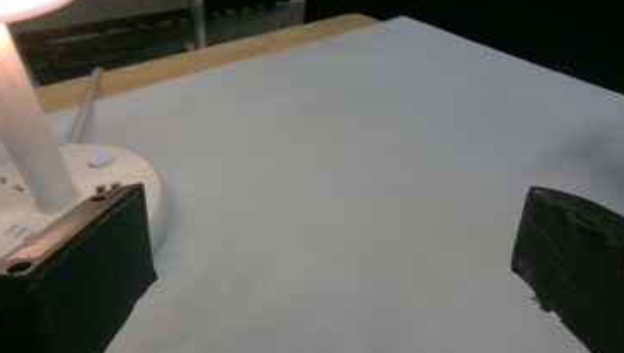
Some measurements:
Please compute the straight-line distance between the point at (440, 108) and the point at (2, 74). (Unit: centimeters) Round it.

Estimated: 37 centimeters.

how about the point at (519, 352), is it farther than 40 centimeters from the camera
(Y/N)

N.

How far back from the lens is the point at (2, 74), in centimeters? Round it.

15 centimeters from the camera.

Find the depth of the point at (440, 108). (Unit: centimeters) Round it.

Roughly 40 centimeters.

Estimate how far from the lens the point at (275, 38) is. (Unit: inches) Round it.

Roughly 21 inches from the viewpoint.

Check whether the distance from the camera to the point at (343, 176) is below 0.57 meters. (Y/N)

Y.

